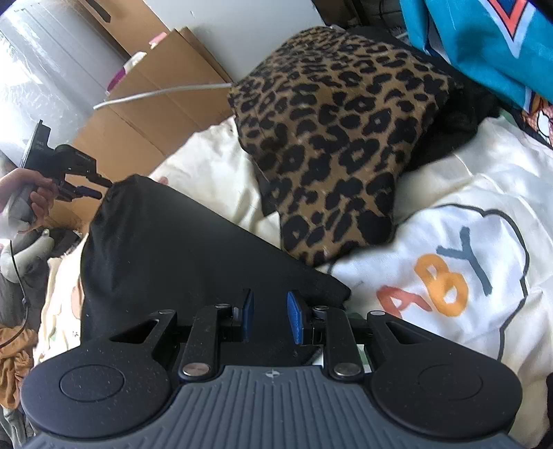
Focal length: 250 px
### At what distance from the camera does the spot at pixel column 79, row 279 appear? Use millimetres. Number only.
450

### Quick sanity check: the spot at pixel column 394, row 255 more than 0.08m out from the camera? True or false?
True.

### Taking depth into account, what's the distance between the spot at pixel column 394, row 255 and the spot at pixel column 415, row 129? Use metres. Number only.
0.098

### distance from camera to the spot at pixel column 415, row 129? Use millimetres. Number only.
161

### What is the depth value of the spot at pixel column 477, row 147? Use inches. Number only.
6.2

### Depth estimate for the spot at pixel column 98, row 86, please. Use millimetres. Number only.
497

